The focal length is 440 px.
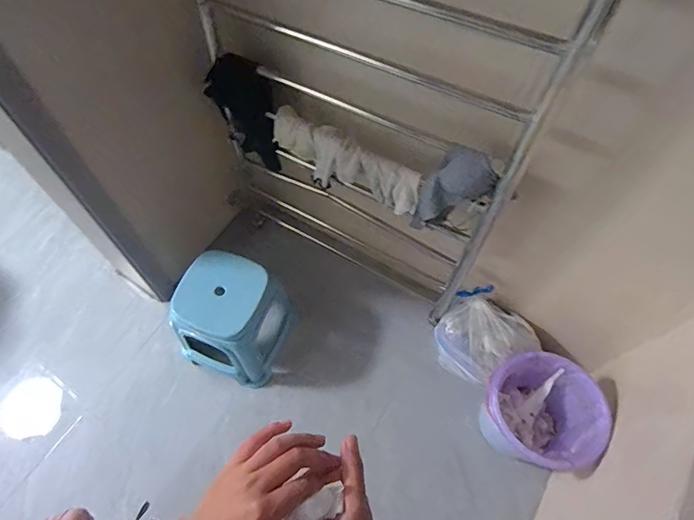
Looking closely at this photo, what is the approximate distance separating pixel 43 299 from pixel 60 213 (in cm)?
39.1

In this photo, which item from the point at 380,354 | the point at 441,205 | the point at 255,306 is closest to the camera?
the point at 441,205

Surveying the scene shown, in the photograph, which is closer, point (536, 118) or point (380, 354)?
point (536, 118)

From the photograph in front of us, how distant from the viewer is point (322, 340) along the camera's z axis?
1.492m

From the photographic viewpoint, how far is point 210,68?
1070 millimetres

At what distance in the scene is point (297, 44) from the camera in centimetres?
105.7

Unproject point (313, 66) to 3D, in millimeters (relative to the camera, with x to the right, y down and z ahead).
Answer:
(-90, -494, 1109)

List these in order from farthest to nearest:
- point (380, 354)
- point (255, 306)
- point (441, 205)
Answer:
1. point (380, 354)
2. point (255, 306)
3. point (441, 205)

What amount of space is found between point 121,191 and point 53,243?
52.2 cm

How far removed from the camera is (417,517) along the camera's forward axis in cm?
126.0

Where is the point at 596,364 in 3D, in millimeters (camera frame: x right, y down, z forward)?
(706, 298, 1326)

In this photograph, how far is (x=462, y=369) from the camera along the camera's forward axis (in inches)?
54.10

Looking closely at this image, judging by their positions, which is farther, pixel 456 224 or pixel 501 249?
pixel 501 249

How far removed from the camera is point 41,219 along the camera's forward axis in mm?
1677

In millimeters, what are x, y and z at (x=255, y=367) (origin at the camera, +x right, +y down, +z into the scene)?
(-278, 322, 1285)

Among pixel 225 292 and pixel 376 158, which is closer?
pixel 376 158

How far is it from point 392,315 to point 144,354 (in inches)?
33.20

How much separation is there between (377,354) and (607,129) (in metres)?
0.890

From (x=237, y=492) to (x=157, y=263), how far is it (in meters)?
1.331

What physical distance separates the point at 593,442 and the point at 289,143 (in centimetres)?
101.8

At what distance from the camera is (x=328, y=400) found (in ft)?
4.512

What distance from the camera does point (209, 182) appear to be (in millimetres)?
1466

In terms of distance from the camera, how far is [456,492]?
1.282m
